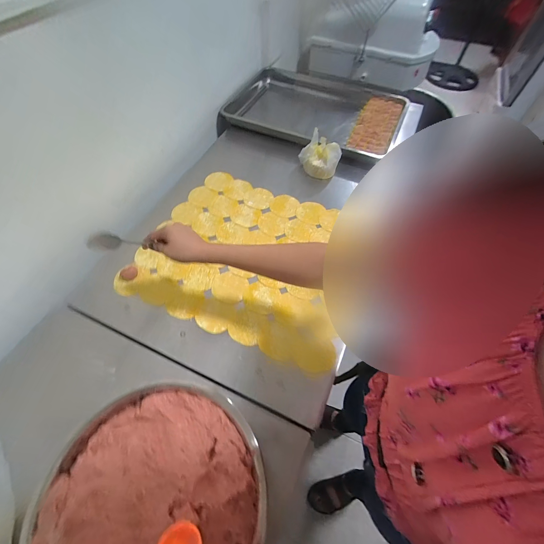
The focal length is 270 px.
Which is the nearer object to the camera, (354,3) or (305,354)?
(305,354)

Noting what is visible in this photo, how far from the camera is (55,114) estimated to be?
0.849 meters

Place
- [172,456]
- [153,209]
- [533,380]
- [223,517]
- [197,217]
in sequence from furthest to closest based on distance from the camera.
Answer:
[153,209] > [197,217] > [172,456] > [223,517] > [533,380]

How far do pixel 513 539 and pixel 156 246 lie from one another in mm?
519

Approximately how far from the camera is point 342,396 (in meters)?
1.230

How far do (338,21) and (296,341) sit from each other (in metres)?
1.269

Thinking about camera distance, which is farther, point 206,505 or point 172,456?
point 172,456

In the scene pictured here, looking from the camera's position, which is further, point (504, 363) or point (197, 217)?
point (197, 217)

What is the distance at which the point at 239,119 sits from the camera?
90.6 cm

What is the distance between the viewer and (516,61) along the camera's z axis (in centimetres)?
171.5

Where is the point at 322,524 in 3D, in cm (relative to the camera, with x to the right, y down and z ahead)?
(18.3, 91.9, 99.8)

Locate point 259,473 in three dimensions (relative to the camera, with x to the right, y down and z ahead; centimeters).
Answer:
(-1.6, 26.6, 36.1)

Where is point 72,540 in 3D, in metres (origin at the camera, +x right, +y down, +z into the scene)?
(-0.219, 0.295, 0.301)

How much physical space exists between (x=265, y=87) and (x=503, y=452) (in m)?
1.287

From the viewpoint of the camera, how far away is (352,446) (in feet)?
3.649

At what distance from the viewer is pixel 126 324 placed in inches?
22.83

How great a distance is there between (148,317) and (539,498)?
60.6 centimetres

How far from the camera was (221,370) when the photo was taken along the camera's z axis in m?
0.532

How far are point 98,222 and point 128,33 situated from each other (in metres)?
0.892

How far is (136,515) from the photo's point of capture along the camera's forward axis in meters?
0.308

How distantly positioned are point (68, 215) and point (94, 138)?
28.9cm

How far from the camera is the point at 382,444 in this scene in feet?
1.171

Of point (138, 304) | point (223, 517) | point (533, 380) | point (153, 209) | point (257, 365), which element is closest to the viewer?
point (533, 380)
